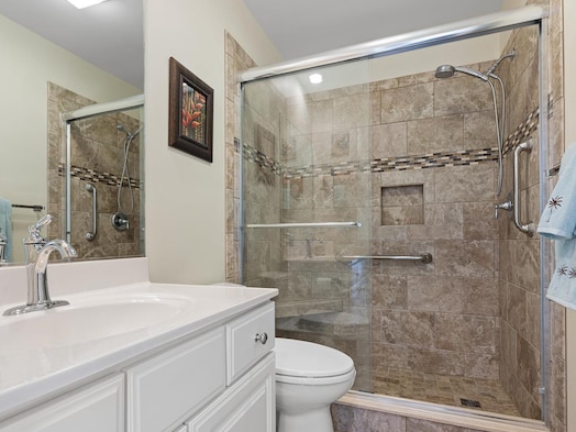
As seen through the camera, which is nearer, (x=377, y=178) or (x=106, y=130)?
(x=106, y=130)

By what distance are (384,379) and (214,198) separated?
5.60 feet

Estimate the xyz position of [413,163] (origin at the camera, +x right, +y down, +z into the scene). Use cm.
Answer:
(96, -40, 265)

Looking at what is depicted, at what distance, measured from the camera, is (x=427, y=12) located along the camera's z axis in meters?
2.39

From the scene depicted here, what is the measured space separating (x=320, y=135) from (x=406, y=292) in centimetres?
140

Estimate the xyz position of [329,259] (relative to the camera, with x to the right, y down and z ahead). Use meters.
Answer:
(0.24, 0.26, 2.01)

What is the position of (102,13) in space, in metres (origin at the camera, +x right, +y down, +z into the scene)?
(-0.65, -0.71, 1.18)

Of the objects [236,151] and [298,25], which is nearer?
[236,151]

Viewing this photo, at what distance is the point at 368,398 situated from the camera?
1.74 m

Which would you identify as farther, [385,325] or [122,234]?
[385,325]

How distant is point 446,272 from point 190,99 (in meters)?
2.11

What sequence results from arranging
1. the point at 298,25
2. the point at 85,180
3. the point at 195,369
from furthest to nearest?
the point at 298,25, the point at 85,180, the point at 195,369

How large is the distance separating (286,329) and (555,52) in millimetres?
1862

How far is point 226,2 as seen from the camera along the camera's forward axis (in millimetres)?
2003

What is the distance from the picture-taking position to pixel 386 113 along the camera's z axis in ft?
9.06

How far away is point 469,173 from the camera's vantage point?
8.26 feet

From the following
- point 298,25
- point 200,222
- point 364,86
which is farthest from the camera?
point 298,25

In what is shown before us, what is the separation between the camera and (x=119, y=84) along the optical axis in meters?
1.22

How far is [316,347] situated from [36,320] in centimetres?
119

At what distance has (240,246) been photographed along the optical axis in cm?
205

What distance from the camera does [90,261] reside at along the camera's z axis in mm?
1062

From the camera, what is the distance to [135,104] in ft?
4.19

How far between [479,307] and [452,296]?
0.18 metres
